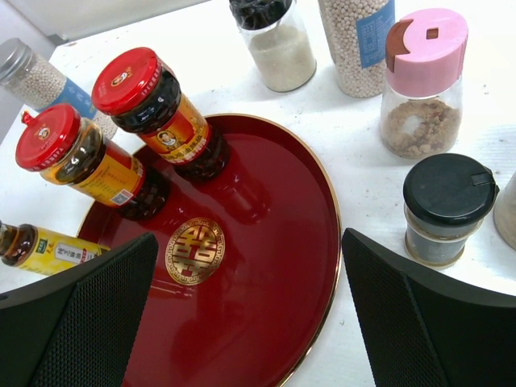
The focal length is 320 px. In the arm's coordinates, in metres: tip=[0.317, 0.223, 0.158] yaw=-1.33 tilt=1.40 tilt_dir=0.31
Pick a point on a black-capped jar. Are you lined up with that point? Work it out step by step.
Black-capped jar: at (447, 205)
Going straight down, the gripper lands at: (319, 293)
Error right in the image ≈ 0.091 m
Error up in the image ≈ 0.014 m
Image right, in the arm's axes = (cos(yaw), sin(yaw)) = (cos(-1.33), sin(-1.33)) = (0.238, -0.971)
Image up, in the arm's axes = (-sin(yaw), cos(yaw)) = (0.971, 0.238)
Move = error right * image right + error up * image up = 0.091 * (0.238, -0.971) + 0.014 * (0.971, 0.238) = (0.035, -0.085) m
Target = tip + move = (0.317, 0.223) + (0.035, -0.085) = (0.352, 0.138) m
Length of the move = sqrt(0.035^2 + (-0.085)^2) = 0.092 m
Lined up (within 0.02 m)? 0.092 >= 0.02, so no
